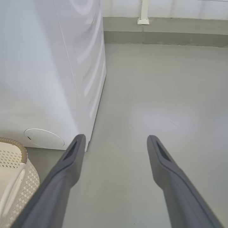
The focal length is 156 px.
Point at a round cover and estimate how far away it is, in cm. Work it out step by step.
Location: (43, 138)
Edges: (24, 132), (63, 145)
Apparent span = √((63 − 24)² + (145 − 132)²) = 41 px
Physical span ≈ 10.3 cm
Distance from the camera = focal length × physical span / apparent span = 156 × 10.3 / 41 = 39.2 cm
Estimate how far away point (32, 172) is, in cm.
35.2
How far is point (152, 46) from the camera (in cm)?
86.8
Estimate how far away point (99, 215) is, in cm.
35.2
